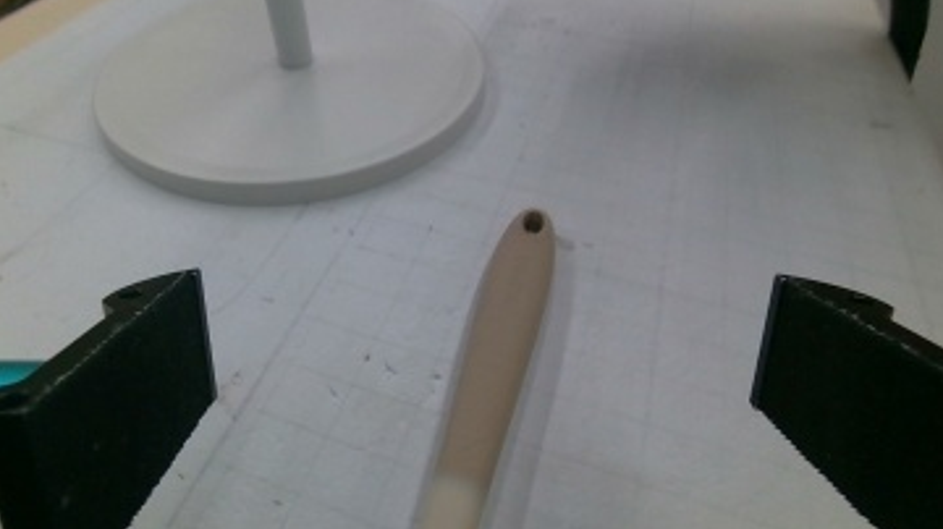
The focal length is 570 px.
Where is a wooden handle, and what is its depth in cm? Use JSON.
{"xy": [514, 284], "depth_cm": 20.3}
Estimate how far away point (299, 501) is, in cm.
16.7
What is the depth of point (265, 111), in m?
0.28
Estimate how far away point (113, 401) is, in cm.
6.7
